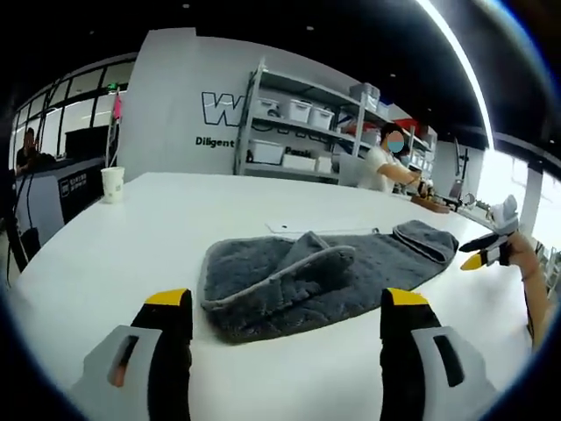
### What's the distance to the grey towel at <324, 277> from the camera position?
0.6ft

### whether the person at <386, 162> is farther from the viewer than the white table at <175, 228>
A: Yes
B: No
A

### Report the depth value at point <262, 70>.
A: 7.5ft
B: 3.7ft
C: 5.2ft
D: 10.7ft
C

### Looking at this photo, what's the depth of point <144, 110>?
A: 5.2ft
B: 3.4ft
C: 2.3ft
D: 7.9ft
A

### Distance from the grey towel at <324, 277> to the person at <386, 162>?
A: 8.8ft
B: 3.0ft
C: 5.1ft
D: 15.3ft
C

